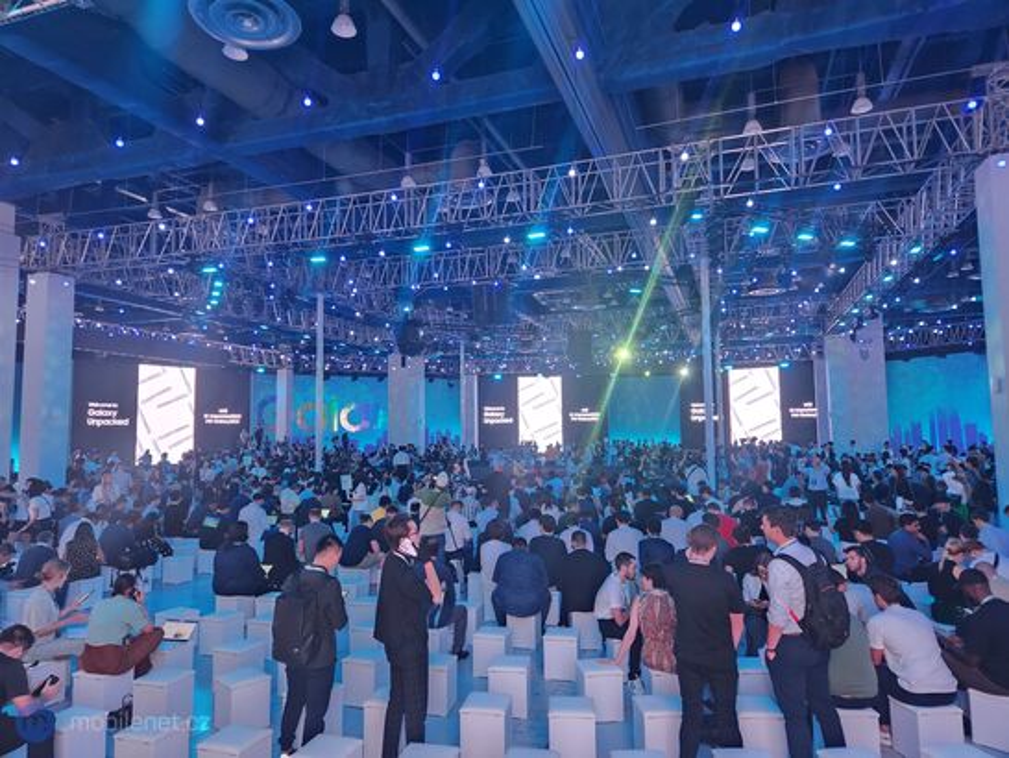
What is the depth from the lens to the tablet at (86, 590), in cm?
650.0
